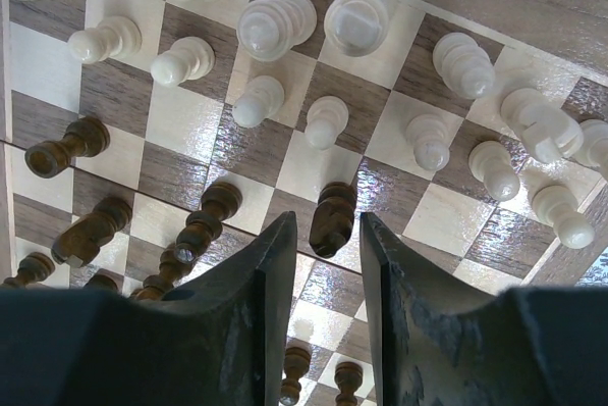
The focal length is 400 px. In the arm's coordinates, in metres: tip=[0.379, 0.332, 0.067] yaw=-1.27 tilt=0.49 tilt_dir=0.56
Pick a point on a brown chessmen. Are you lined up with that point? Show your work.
Brown chessmen: pixel (87, 139)
Spot straight below the gripper: (325, 223)
Error right in the picture: about -0.103 m
Error up in the picture: about 0.025 m
Picture right, in the arm's axes = (cos(yaw), sin(yaw)) = (cos(-1.27), sin(-1.27)) = (0.296, -0.955)
Picture up, in the arm's axes = (-sin(yaw), cos(yaw)) = (0.955, 0.296)
Move = error right * picture right + error up * picture up = -0.103 * (0.296, -0.955) + 0.025 * (0.955, 0.296) = (-0.007, 0.106) m
Goal = tip + move = (0.379, 0.332) + (-0.007, 0.106) = (0.372, 0.438) m
Length of the move = sqrt((-0.007)^2 + 0.106^2) = 0.106 m
Lined up (within 0.02 m)? 0.106 >= 0.02, so no
